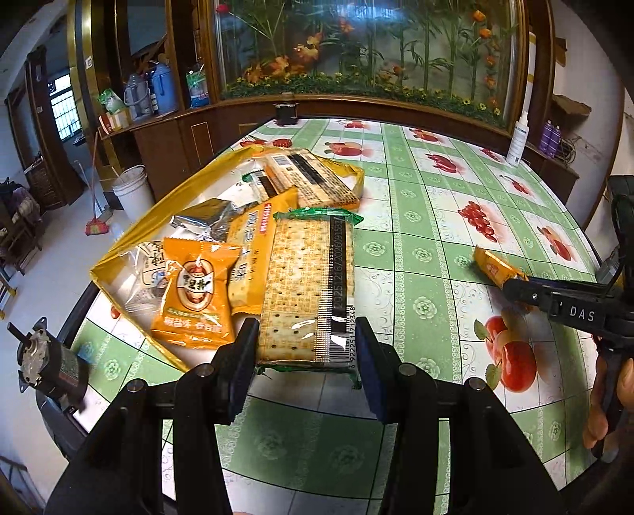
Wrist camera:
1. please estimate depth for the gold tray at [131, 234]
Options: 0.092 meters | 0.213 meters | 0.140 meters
0.213 meters
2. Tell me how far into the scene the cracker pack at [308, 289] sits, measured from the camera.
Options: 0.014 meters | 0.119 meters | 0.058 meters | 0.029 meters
0.119 meters
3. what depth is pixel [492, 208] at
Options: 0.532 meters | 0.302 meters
0.302 meters
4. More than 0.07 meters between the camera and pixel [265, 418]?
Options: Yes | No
Yes
